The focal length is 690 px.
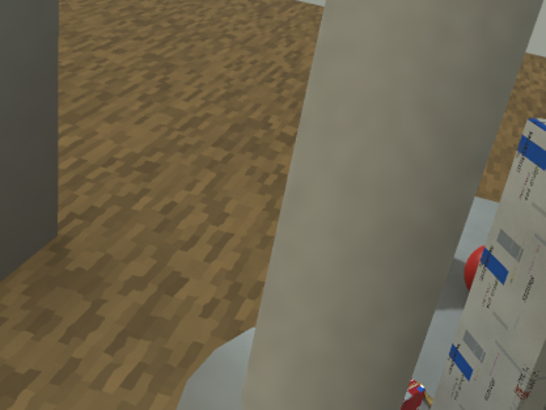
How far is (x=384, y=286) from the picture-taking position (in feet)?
0.83

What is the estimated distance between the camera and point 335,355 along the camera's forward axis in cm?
26.8

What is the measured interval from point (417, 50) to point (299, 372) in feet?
0.45

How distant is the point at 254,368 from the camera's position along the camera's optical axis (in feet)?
0.99

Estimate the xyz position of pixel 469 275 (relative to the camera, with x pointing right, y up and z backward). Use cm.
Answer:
(20.1, -7.2, -69.6)

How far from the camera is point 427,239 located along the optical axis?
0.25 meters

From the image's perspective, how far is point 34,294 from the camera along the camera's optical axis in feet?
5.39

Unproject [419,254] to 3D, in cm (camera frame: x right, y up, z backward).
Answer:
(5.3, -1.8, -24.9)

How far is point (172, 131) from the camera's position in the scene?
8.411ft

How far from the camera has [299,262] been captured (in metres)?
0.26

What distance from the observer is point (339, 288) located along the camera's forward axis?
25.5 centimetres

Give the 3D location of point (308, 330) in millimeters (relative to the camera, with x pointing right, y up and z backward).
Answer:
(14, -49, -269)

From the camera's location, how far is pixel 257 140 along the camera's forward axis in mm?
2604
